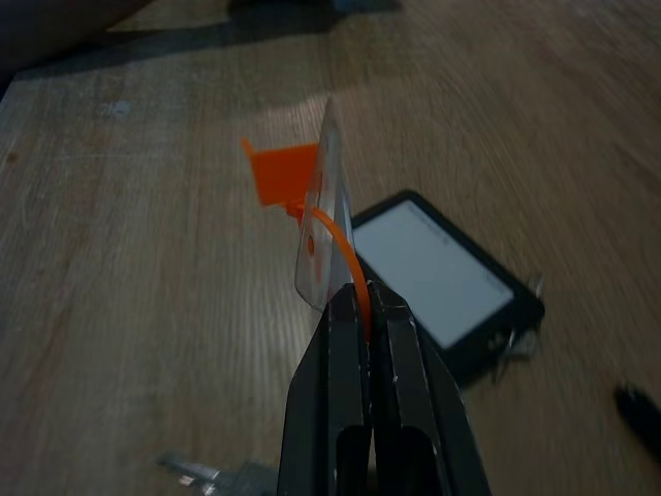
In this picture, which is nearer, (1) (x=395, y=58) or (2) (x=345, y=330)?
(2) (x=345, y=330)

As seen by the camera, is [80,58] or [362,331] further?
[80,58]

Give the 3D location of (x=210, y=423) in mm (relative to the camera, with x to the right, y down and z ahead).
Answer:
(-53, 75, 180)

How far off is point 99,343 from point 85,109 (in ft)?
0.63

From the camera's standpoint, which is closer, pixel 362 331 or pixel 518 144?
pixel 362 331

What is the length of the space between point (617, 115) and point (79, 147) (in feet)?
1.29

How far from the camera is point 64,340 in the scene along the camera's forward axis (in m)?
0.20

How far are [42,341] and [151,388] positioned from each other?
0.201 ft

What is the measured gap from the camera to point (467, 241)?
0.23m

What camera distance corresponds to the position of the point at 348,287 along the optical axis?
9.9cm

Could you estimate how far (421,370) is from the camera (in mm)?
74

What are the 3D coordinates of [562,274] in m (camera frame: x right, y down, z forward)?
(0.133, 0.014, 0.236)

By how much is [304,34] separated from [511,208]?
240 millimetres

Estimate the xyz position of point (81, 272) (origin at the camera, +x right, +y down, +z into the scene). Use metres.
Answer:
(-0.134, 0.012, 0.220)

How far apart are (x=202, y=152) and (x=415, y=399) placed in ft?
0.82

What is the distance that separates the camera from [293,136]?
0.29 m

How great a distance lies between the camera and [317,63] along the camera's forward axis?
1.125 feet

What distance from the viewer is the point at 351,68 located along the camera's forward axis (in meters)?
0.34

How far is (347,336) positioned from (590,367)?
17.7 cm

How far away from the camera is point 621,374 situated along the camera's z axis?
19.9 cm

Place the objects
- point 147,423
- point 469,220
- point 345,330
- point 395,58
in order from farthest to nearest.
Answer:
point 395,58
point 469,220
point 147,423
point 345,330

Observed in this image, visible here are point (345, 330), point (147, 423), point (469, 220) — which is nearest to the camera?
point (345, 330)

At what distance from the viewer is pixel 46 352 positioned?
195 mm
